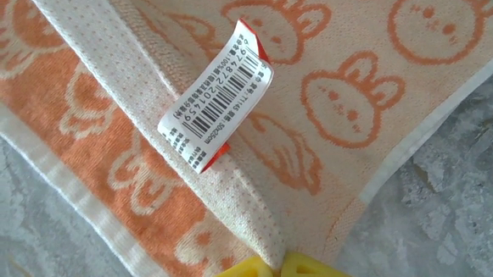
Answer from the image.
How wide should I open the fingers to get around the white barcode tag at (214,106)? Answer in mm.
approx. 15 mm
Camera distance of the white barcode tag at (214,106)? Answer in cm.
approx. 8.0 cm
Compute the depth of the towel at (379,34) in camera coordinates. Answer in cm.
approx. 18.5 cm
